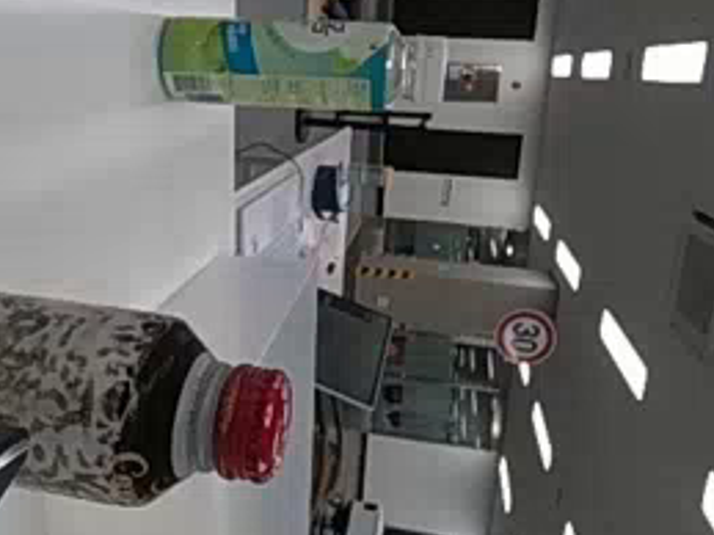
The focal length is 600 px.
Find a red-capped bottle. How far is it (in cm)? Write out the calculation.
Pixel: (139, 412)
Edges: (75, 495), (103, 307)
Apparent size = sqrt((103 - 75)**2 + (495 - 307)**2) = 190 px
Physical size ~ 5.9 cm
Distance from the camera = focal length * physical size / apparent size = 600 * 5.9 / 190 = 18.6 cm
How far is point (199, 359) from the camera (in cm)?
20.0
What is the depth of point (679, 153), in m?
4.35
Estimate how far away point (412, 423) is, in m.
11.13
